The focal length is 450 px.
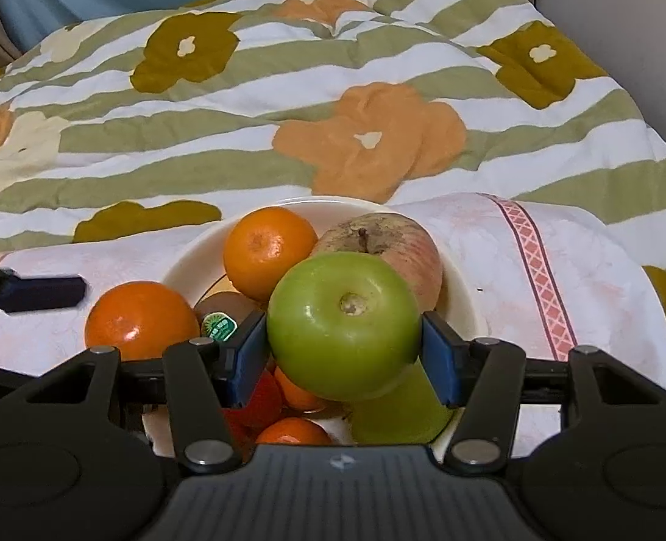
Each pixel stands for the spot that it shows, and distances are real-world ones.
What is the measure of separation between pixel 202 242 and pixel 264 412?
12.6 centimetres

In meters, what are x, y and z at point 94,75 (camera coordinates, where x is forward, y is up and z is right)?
(0.852, 0.423, -0.543)

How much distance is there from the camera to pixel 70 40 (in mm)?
963

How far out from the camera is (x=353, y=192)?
1.930 ft

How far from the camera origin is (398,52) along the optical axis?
702 millimetres

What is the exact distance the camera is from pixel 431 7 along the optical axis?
83.0 cm

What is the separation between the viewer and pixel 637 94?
2.664 ft

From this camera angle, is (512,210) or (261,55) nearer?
(512,210)

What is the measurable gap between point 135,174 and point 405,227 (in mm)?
580

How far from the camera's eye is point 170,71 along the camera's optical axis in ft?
2.600

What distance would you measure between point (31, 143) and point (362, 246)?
2.812 ft

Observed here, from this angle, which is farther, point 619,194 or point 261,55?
point 261,55

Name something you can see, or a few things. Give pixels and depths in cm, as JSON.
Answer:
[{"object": "green apple", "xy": [343, 326], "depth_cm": 12.3}, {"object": "plate", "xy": [462, 289], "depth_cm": 24.3}]

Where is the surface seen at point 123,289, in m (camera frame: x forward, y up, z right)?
(0.219, -0.012, -0.108)

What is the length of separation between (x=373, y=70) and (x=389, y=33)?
3.66 inches

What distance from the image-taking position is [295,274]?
5.30 inches

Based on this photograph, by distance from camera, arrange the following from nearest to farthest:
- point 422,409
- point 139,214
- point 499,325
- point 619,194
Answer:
point 422,409
point 499,325
point 619,194
point 139,214

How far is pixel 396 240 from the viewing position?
0.219 metres
